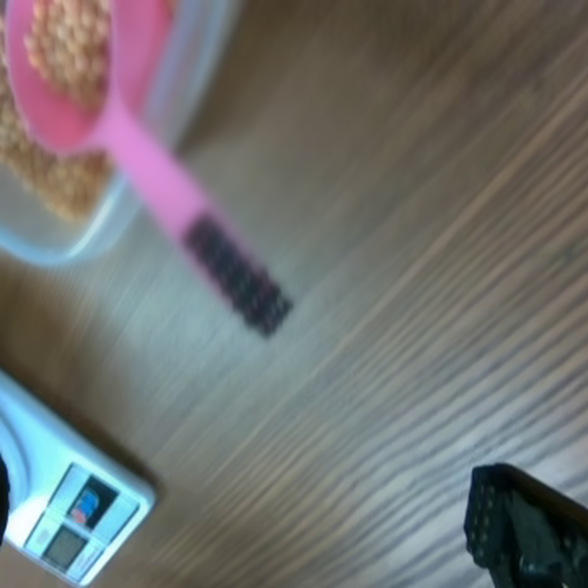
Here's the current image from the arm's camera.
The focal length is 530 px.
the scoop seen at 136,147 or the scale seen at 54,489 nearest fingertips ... the scoop
